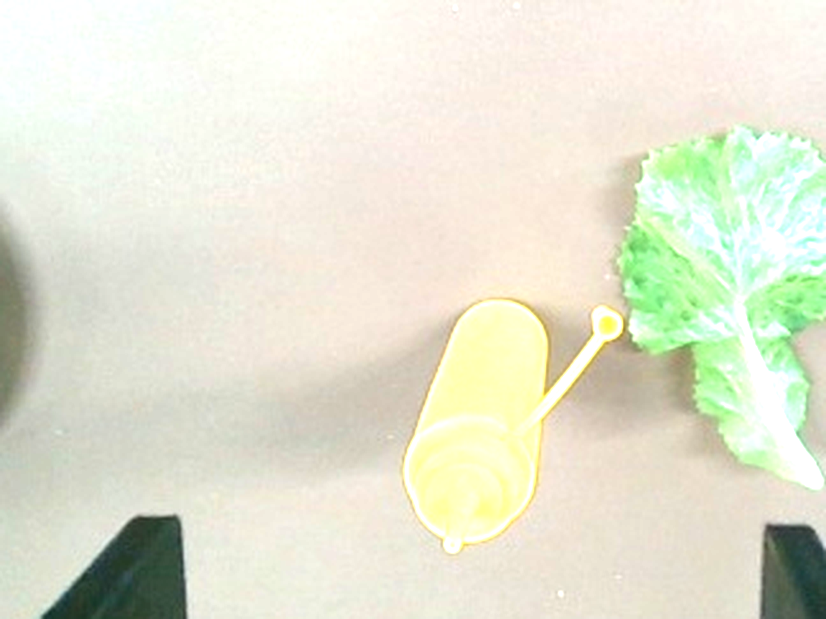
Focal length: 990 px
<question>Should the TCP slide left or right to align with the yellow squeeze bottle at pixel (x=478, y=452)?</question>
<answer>Left.</answer>
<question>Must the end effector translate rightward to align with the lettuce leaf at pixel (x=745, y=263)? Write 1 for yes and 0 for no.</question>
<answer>1</answer>
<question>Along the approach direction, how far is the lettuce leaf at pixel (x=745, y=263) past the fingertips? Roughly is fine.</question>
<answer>Approximately 29 cm.</answer>
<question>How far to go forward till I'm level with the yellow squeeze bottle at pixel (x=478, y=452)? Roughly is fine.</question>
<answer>Approximately 18 cm.</answer>
